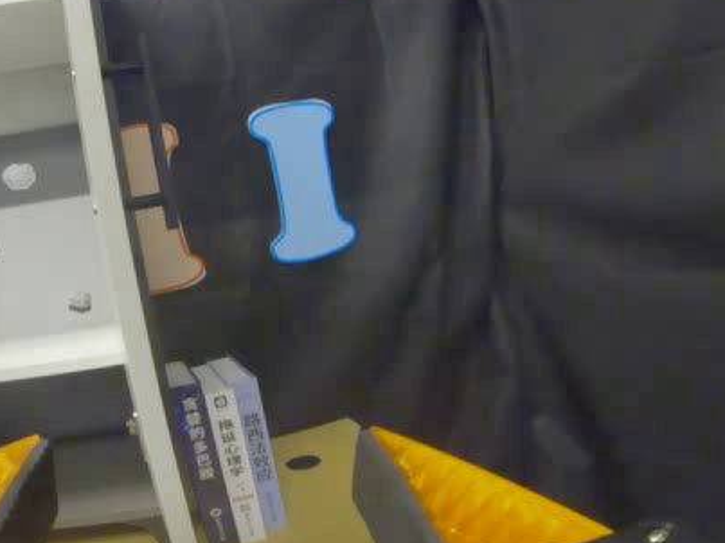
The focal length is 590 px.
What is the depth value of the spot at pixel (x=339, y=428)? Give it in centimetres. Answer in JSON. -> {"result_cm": 112.5}
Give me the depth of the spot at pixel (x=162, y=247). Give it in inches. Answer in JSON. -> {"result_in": 35.8}
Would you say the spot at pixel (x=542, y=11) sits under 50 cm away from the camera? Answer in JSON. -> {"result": false}
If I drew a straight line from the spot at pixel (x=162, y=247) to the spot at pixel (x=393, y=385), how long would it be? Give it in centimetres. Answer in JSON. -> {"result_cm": 56.1}
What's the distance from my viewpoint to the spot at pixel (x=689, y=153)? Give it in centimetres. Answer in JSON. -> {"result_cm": 77.4}
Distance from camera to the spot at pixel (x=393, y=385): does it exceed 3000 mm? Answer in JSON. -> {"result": false}
